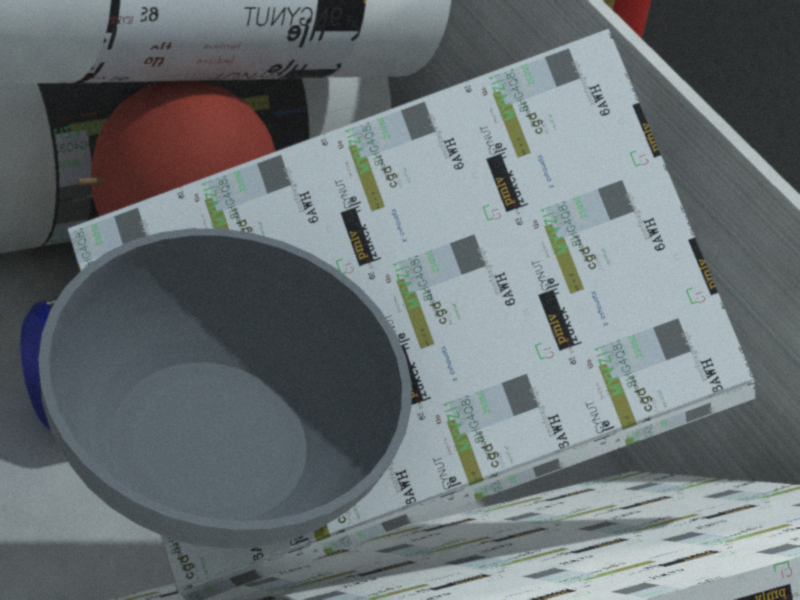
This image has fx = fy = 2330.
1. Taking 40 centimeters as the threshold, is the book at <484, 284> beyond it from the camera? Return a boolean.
True
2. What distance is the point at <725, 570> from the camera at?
65.9 centimeters
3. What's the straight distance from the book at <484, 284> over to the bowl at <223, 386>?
9.0 centimeters
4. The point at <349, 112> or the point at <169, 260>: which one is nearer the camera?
The point at <169, 260>
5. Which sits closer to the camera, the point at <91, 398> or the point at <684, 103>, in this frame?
The point at <91, 398>
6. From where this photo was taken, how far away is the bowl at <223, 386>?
74.3 centimeters
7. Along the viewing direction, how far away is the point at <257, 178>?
77.4 centimeters
